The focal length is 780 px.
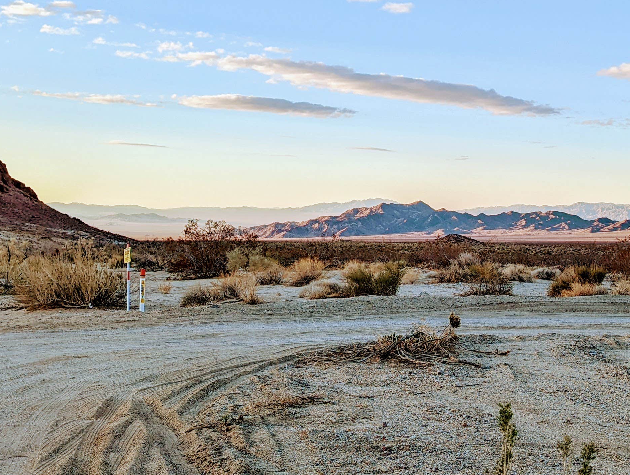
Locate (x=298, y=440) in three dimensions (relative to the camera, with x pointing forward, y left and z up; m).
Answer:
(7.31, 0.13, -1.87)

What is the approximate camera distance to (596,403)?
8.65m

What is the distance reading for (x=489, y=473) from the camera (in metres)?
5.96

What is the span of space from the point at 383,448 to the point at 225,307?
514 inches

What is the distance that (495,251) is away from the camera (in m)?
51.9

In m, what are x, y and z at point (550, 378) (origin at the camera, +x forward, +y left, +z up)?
(10.25, -3.20, -1.93)

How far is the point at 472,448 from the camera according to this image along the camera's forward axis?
686 cm

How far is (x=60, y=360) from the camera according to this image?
39.8ft

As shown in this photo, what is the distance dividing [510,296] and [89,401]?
50.7ft

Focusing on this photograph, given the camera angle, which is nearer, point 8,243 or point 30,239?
point 8,243

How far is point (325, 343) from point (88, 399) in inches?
200

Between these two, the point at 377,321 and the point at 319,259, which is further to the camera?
the point at 319,259

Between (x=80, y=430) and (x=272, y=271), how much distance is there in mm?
20497

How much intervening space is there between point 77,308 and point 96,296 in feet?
2.55

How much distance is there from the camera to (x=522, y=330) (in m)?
15.2

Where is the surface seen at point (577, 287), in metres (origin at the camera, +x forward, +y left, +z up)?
(23.01, -8.05, -1.57)

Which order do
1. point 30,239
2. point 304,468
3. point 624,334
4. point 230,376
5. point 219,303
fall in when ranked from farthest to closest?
point 30,239, point 219,303, point 624,334, point 230,376, point 304,468

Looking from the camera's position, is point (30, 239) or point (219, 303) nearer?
point (219, 303)

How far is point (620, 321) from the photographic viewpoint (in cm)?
1694

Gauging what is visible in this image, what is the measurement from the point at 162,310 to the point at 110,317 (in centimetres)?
161

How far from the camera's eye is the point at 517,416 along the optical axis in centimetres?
824

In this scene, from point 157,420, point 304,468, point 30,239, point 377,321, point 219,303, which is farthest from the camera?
point 30,239

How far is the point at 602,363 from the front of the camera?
11267 millimetres
